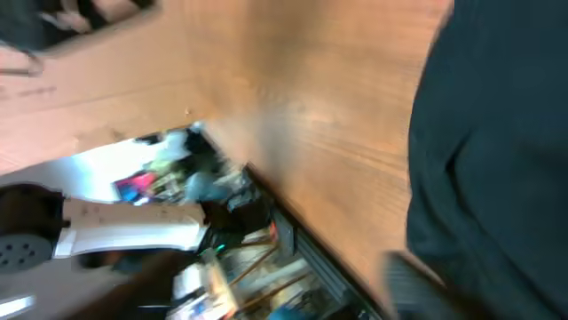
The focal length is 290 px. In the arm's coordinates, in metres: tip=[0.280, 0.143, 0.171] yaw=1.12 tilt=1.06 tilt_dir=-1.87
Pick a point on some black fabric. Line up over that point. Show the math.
Black fabric: pixel (488, 140)
Going straight down, the gripper lands at: (533, 145)
Error right in the picture: about -0.020 m
Error up in the picture: about -0.006 m
Picture right, in the arm's axes = (cos(yaw), sin(yaw)) = (cos(1.12), sin(1.12)) = (0.436, 0.900)
Picture up, in the arm's axes = (-sin(yaw), cos(yaw)) = (-0.900, 0.436)
Move = error right * picture right + error up * picture up = -0.020 * (0.436, 0.900) + (-0.006) * (-0.900, 0.436) = (-0.003, -0.021) m
Goal = tip + move = (0.280, 0.143) + (-0.003, -0.021) = (0.277, 0.122) m
Distance to move = sqrt((-0.003)^2 + (-0.021)^2) = 0.021 m
Lined up to begin with (within 0.02 m)? 0.021 >= 0.02, so no
